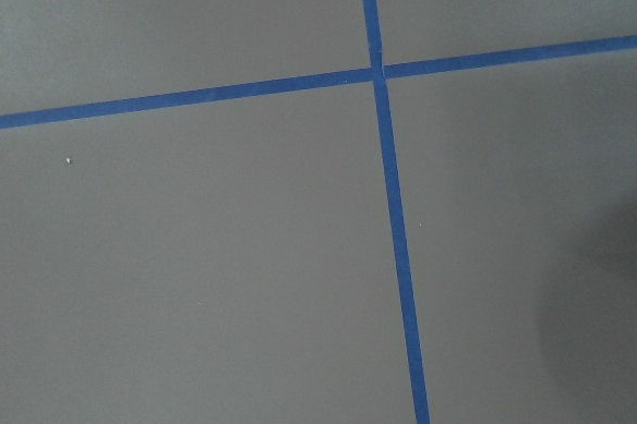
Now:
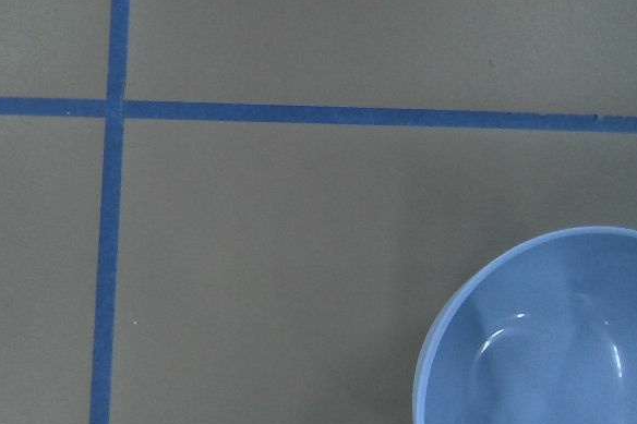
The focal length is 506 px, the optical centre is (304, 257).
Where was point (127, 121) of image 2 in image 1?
[389, 81]
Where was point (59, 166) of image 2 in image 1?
[346, 121]
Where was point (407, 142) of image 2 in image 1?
[599, 60]
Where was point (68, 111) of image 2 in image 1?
[345, 81]
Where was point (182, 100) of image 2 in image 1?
[426, 58]
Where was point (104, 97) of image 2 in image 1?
[369, 65]
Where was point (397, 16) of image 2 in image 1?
out of view
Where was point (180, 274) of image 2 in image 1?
[446, 185]
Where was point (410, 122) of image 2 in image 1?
[599, 45]
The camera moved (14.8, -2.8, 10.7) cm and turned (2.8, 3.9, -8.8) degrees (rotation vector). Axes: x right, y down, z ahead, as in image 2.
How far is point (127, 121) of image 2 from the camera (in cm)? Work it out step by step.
In image 1: (389, 81)
Lens distortion: small
With the camera's turn undone = (389, 81) rotated by (-2.8, -3.9, 8.8) degrees = (376, 122)
Parallax in x = 376 - 127 = 249 px
Pixels from centre = 376 - 304 = 72 px
Depth = (focal length * move right - pixels from centre * move ahead) / parallax = (506 * 14.8 - 72 * 10.7) / 249 = (7488.8 - 770.4) / 249 = 6718.4 / 249 = 27.0 cm
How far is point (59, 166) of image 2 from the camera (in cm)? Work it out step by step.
In image 1: (346, 121)
Lens distortion: small
With the camera's turn undone = (346, 121) rotated by (-2.8, -3.9, 8.8) degrees = (329, 153)
Parallax in x = 329 - 59 = 270 px
Pixels from centre = 329 - 304 = 25 px
Depth = (focal length * move right - pixels from centre * move ahead) / parallax = (506 * 14.8 - 25 * 10.7) / 270 = (7488.8 - 267.5) / 270 = 7221.3 / 270 = 26.7 cm
